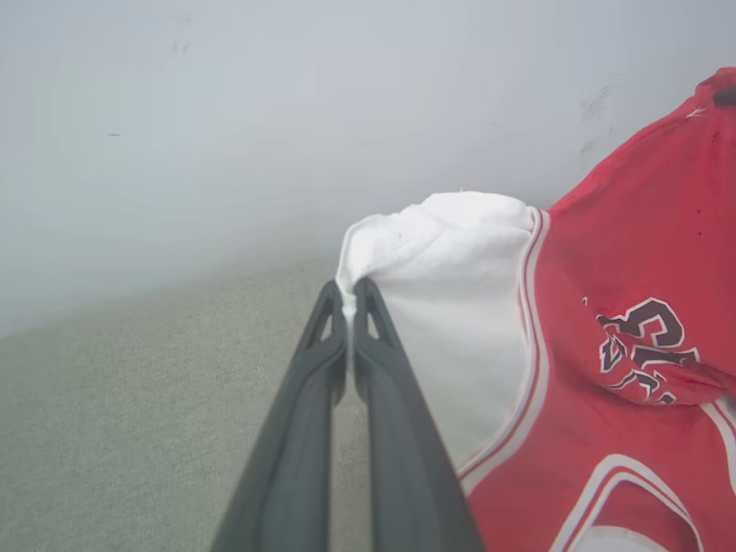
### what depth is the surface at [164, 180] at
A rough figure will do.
0.51 m

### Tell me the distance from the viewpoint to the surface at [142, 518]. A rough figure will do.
0.27 m

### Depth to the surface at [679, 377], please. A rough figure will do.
0.29 m

